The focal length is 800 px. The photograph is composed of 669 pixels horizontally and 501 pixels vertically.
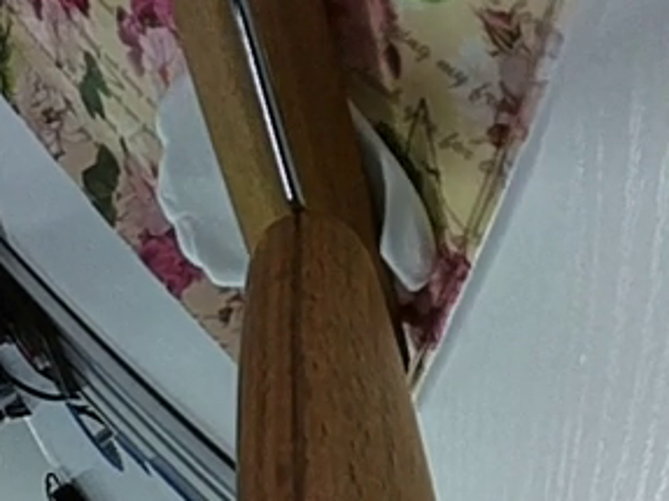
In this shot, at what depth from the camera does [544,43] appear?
12.3cm

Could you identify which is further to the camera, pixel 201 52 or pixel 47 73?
pixel 47 73

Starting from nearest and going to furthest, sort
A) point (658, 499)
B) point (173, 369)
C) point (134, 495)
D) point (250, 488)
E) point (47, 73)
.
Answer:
point (250, 488) → point (658, 499) → point (47, 73) → point (173, 369) → point (134, 495)

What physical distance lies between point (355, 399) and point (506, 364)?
86mm

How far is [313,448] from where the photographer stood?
0.325 ft

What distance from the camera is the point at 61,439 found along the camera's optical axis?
2.537 feet

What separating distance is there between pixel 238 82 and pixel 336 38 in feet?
0.097

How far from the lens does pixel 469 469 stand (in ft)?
0.730

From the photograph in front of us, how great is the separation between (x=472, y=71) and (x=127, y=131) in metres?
0.162

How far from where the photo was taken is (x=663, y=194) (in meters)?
0.128

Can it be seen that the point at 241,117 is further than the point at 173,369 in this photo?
No

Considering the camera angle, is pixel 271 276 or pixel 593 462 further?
pixel 593 462

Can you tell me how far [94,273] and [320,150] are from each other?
28.8 cm

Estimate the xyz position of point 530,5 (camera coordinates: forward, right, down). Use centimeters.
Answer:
(12.4, 3.2, -3.9)

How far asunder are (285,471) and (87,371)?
0.433m

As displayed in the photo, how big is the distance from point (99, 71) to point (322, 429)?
7.94 inches

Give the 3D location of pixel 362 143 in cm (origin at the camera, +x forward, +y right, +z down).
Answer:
(15.6, 0.5, -2.1)

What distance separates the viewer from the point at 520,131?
13.9 cm

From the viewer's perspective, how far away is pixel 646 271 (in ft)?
0.456

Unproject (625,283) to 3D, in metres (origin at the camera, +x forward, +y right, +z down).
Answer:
(0.144, 0.054, 0.007)

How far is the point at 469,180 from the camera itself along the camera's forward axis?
15.5cm

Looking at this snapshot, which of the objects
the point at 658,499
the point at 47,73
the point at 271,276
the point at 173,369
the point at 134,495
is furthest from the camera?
the point at 134,495

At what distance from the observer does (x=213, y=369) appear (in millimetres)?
342
